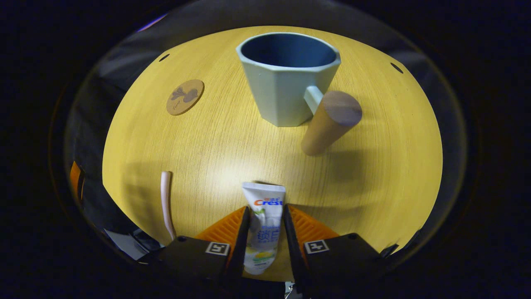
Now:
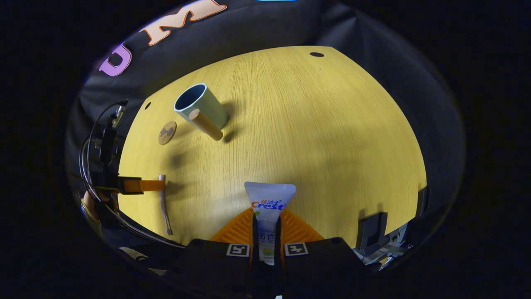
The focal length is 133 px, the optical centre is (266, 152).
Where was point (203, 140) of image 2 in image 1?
[262, 132]
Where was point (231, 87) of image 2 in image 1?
hidden
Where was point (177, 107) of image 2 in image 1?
[245, 56]
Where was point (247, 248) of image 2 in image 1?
on the gripper
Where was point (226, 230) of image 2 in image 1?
on the gripper
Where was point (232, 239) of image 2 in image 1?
on the gripper
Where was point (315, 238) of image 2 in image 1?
on the gripper
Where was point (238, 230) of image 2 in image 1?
on the gripper
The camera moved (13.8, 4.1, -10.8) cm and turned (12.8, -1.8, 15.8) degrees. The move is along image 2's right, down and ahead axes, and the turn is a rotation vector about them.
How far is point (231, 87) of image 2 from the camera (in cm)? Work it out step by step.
In image 1: hidden, so can't triangulate
Depth ≈ 32.5 cm
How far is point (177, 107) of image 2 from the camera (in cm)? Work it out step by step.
In image 1: (245, 56)
Lens distortion: too large to triangulate
Depth ≈ 20.1 cm
